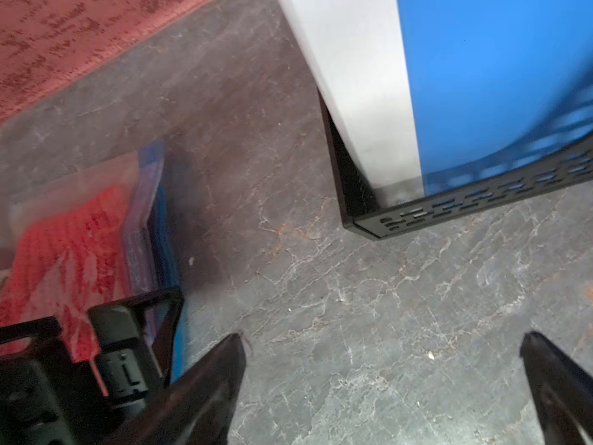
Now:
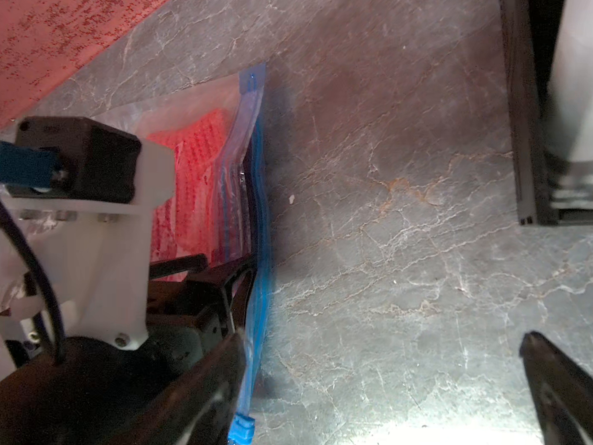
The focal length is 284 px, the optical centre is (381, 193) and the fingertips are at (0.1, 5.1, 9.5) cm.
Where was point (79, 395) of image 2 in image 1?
out of view
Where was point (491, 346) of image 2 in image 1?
[367, 339]
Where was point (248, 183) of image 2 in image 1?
[154, 242]
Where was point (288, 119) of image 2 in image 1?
[184, 191]
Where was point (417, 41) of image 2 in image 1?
[289, 119]
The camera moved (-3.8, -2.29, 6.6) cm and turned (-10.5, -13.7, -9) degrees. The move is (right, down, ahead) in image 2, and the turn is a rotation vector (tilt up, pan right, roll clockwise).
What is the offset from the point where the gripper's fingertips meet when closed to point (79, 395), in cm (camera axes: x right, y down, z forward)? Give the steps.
Match in image 1: out of view, so can't triangulate
Depth by eye ≈ 11.4 cm
Right of the camera ≈ -12.2 cm
Down from the camera ≈ 7.6 cm
From the fingertips = (right, down, depth) − fingertips = (-12.2, 7.6, 11.4) − (0.1, 5.1, 9.5) = (-12.3, 2.5, 1.9) cm
If I closed now, would that point be between the fingertips? no
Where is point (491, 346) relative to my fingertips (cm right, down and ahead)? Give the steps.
Match in image 1: (367, 339)
Lens distortion: small
With the camera's turn undone = (367, 339) rotated by (10.5, 13.7, 9) degrees = (416, 281)
Shift in x = 416 − 491 = -75 px
Pixels from centre = 416 − 381 = 35 px
Depth = (focal length × move right − pixels from centre × move ahead) / shift = (284 × (-3.8) − 35 × 6.6) / (-75) = (-1079.2 − 231) / (-75) = -1310.2 / (-75) = 17.5 cm
Right of the camera ≈ 6.8 cm
Down from the camera ≈ 8.8 cm
From the fingertips = (right, down, depth) − fingertips = (6.8, 8.8, 17.5) − (0.1, 5.1, 9.5) = (6.7, 3.7, 8.0) cm
If I closed now, would that point be between the fingertips? no
